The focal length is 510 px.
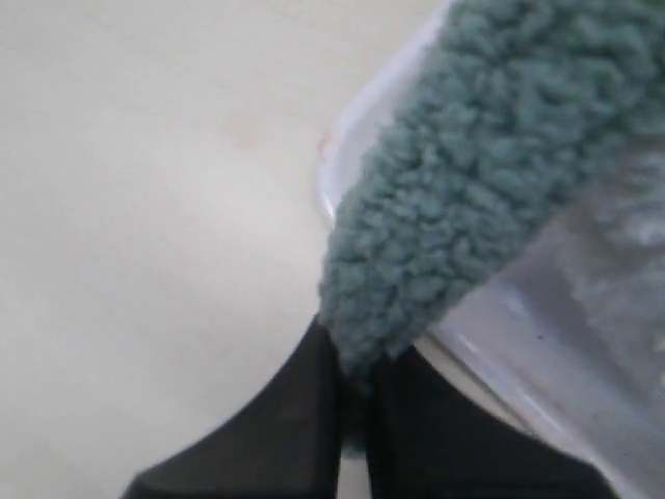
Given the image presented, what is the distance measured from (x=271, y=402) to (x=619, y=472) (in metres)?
0.108

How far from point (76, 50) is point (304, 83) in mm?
99

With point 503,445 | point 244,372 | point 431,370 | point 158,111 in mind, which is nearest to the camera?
point 503,445

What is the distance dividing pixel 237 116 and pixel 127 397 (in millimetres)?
102

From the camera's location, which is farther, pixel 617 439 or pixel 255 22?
pixel 255 22

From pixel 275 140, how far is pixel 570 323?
0.360 ft

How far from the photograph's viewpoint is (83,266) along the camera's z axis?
183mm

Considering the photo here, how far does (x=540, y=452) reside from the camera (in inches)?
2.34

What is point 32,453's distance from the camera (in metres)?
0.170

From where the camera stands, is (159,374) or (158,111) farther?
(158,111)

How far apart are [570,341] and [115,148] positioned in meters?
0.167

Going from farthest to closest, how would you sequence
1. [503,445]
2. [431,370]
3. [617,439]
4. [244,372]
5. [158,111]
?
1. [158,111]
2. [244,372]
3. [617,439]
4. [431,370]
5. [503,445]

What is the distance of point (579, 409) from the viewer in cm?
13.9

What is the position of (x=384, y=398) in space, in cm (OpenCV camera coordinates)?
(0.8, 2.6, 7.8)

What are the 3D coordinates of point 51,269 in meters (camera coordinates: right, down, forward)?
(-0.100, 0.015, 0.185)

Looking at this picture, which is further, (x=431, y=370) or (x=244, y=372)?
(x=244, y=372)

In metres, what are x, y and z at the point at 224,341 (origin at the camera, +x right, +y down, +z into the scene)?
(-0.034, 0.036, 0.165)

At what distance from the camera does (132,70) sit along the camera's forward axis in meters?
0.200

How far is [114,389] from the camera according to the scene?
0.555 feet

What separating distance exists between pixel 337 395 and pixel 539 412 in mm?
80

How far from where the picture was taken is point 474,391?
145 millimetres

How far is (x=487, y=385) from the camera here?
14.4 centimetres

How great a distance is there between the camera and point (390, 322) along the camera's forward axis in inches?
3.32
